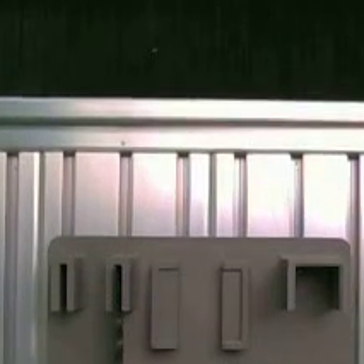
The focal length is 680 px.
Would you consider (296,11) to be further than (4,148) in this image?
Yes

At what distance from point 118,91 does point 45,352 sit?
0.893 meters

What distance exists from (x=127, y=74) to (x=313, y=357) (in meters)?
0.944

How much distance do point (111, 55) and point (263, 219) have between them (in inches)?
35.84

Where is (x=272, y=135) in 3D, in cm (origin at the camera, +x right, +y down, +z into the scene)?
(6.4, -3.2, 47.3)

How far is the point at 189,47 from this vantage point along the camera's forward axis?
1.308m

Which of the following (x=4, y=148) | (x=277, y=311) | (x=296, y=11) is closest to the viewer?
(x=277, y=311)

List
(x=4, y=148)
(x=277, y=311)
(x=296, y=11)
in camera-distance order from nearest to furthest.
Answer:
(x=277, y=311), (x=4, y=148), (x=296, y=11)

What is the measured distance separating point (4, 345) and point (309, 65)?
95.4cm

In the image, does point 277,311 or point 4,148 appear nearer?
point 277,311

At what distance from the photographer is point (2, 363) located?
468mm

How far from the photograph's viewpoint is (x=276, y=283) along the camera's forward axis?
1.482 feet

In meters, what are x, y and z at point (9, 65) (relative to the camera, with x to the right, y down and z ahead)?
(-0.322, -0.216, 1.332)

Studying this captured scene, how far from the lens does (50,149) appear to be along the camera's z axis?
1.585 ft

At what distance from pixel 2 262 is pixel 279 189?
19.8 cm

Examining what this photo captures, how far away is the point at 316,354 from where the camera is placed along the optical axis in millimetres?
445

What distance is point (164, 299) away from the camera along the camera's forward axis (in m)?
0.449

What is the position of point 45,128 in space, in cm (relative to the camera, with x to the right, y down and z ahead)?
(-9.4, -3.6, 48.6)

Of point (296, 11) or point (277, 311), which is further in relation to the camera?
point (296, 11)

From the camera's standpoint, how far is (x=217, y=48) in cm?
130.3

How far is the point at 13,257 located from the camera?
1.560 feet

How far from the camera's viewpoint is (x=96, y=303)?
0.458m

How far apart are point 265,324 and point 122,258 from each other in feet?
0.346
